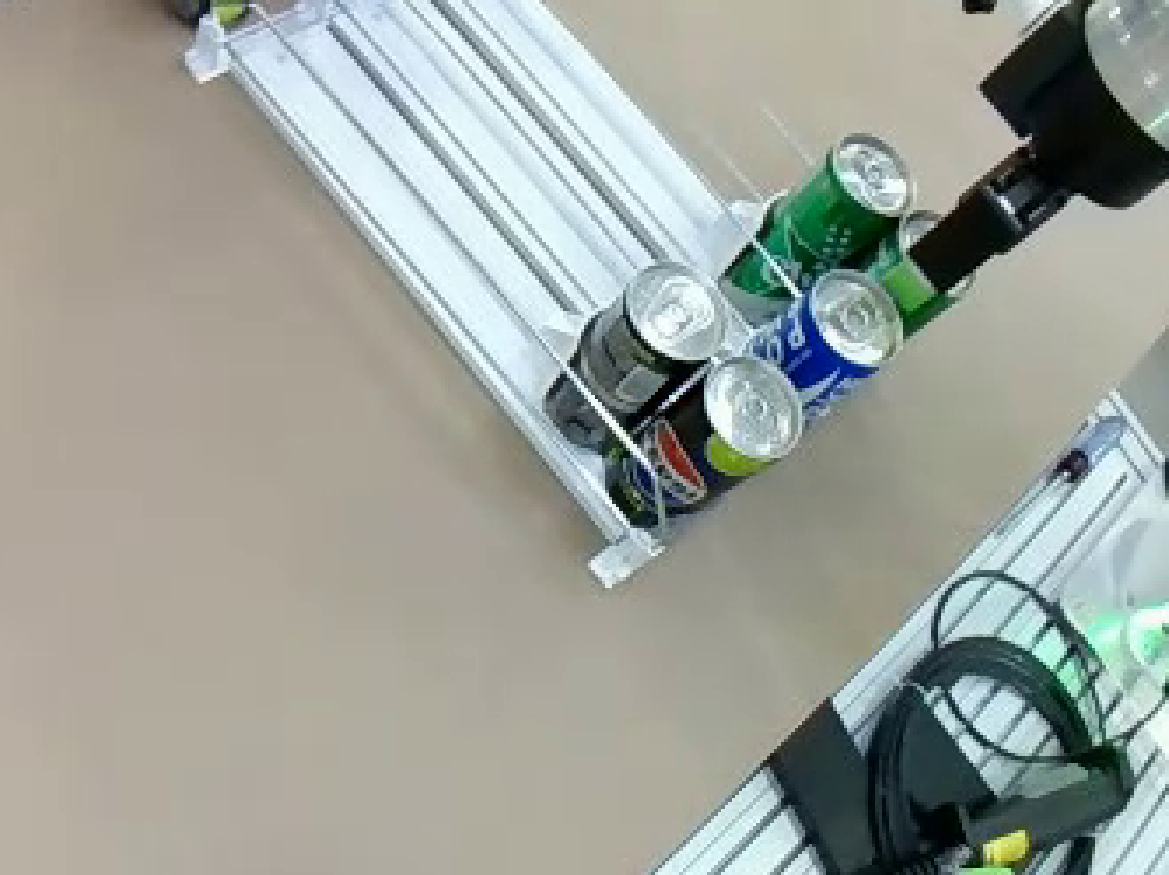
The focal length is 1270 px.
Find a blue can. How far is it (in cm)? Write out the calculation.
Position in the image: (838, 334)
Edge pixels: (788, 376), (880, 295)
Span in pixels = √((880 - 788)² + (376 - 295)²) = 123 px
Physical span ≈ 6.0 cm
Depth = focal length × physical span / span in pixels = 1270 × 6.0 / 123 = 62.0 cm
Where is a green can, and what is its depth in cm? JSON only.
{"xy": [845, 211], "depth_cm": 61.8}
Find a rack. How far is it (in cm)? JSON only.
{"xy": [502, 176], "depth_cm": 70.6}
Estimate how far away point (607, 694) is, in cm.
63.9
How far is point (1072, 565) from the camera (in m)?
0.98
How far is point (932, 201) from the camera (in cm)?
83.5
